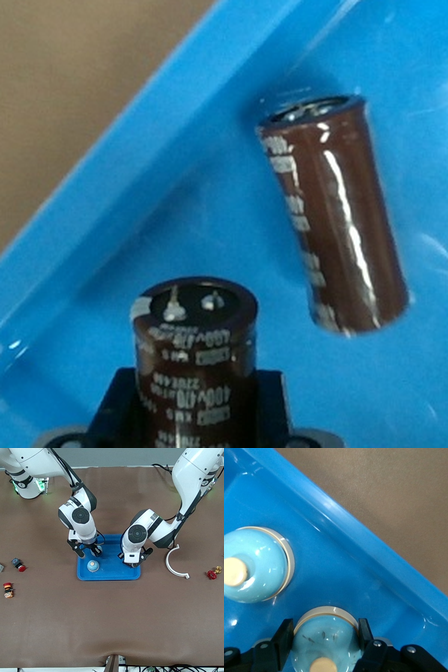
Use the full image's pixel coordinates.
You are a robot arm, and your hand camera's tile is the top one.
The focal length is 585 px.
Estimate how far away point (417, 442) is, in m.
0.202
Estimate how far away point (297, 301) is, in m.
0.188
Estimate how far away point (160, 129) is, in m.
0.139
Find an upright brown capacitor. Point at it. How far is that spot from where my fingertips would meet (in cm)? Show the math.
Where the fingertips would meet: at (198, 423), depth ~ 16.4 cm
Upright brown capacitor: at (194, 385), depth ~ 12.7 cm
Ahead = object depth - fingertip depth = 12.7 - 16.4 = -3.7 cm
Right of the fingertips ~ 0.2 cm
Down from the fingertips ~ -2.2 cm
Total distance = sqrt(ahead**2 + right**2 + down**2) = sqrt((-3.7)**2 + 0.2**2 + (-2.2)**2) = 4.3 cm
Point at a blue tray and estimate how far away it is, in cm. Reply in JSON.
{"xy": [50, 288], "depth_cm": 16.6}
